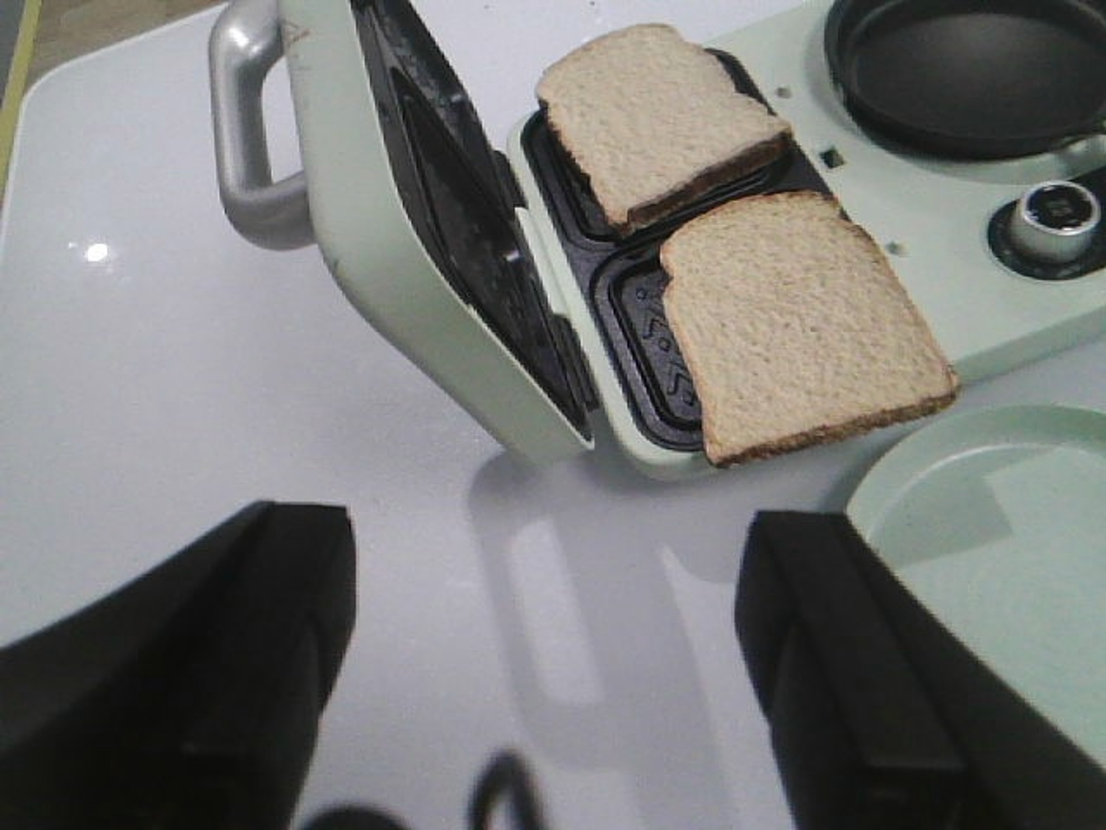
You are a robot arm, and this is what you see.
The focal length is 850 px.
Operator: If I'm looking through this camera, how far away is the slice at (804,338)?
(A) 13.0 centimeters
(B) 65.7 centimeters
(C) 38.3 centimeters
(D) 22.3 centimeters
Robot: (C) 38.3 centimeters
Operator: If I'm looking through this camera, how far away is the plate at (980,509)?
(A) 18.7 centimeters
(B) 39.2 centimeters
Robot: (B) 39.2 centimeters
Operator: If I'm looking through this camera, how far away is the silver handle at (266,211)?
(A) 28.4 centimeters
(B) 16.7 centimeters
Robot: (A) 28.4 centimeters
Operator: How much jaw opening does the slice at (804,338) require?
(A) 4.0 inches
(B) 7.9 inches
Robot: (A) 4.0 inches
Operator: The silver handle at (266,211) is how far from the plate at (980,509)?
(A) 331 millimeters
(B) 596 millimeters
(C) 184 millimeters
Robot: (A) 331 millimeters
